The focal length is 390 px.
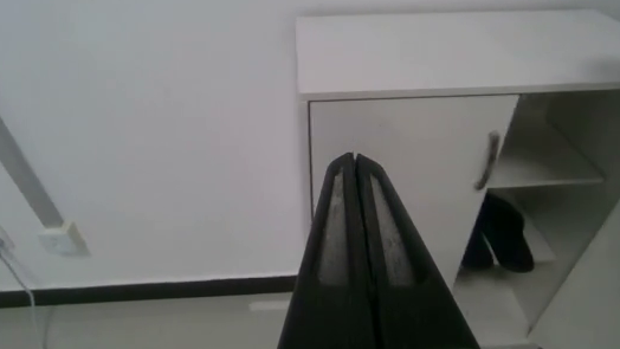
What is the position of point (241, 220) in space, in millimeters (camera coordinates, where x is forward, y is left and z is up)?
(938, 162, -110)

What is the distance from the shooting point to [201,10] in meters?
0.638

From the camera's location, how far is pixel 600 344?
0.725 metres

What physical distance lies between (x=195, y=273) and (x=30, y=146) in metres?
0.490

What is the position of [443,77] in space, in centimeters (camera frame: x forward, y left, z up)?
(44.9, -15.5, 11.2)

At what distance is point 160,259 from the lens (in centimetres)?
101.6

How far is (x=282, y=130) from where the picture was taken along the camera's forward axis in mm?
782

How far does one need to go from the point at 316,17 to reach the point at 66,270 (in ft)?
2.957

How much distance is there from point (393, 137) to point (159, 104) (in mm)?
476

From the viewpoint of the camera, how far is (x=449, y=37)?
555 mm

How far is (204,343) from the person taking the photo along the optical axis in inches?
39.88

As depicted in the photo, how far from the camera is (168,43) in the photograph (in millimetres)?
668

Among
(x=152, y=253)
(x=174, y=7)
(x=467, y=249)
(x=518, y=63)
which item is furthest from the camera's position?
(x=152, y=253)

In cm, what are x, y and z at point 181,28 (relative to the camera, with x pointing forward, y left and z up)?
(65.5, 21.1, 24.0)

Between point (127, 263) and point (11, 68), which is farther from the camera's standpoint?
point (127, 263)

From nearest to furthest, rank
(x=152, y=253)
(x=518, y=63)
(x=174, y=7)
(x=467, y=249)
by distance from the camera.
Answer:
(x=518, y=63) → (x=174, y=7) → (x=467, y=249) → (x=152, y=253)

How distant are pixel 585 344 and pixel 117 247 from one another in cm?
106.5

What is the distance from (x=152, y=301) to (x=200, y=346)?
205 millimetres

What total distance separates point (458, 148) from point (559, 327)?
22.02 inches

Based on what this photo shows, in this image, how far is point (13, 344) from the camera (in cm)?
102.9

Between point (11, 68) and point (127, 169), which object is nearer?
point (11, 68)

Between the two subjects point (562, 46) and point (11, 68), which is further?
point (11, 68)

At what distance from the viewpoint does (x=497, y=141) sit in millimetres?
475
